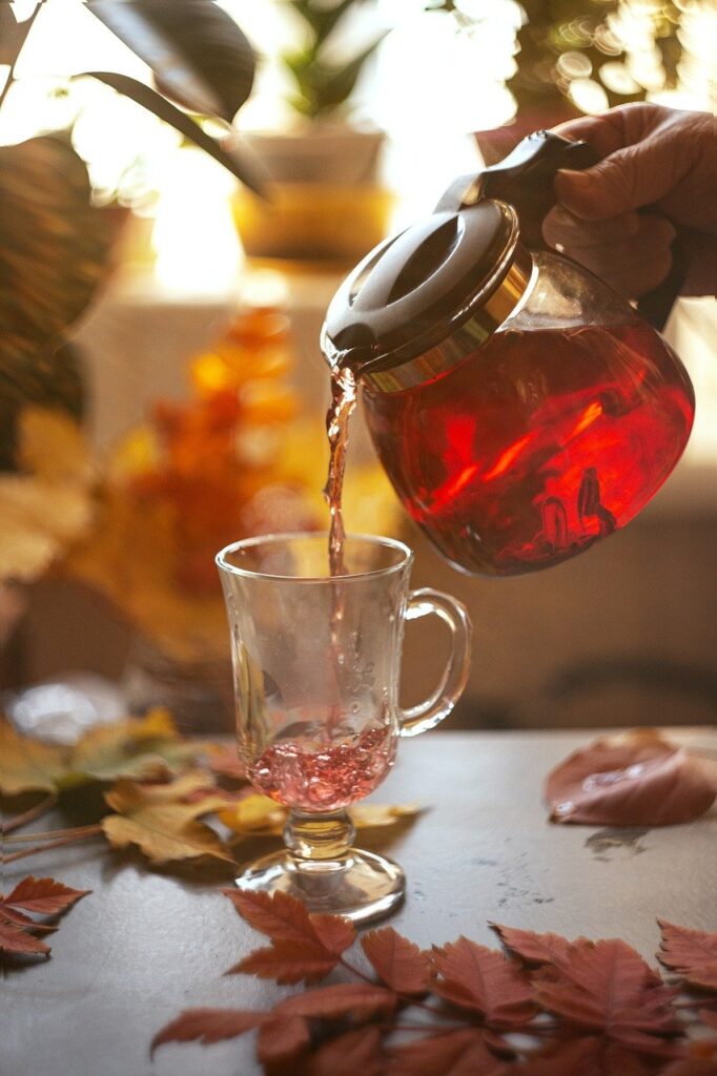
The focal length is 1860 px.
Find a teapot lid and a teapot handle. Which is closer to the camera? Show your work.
Teapot lid: pixel (429, 286), depth ≈ 68.0 cm
Teapot handle: pixel (539, 197), depth ≈ 75.1 cm
Comparison: 68.0 < 75.1
Closer: teapot lid
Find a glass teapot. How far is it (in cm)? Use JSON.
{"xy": [509, 373], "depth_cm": 71.4}
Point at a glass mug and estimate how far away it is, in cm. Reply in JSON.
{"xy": [326, 701], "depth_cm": 74.1}
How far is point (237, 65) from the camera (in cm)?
73.4
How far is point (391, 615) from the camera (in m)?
0.742
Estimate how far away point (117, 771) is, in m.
0.836
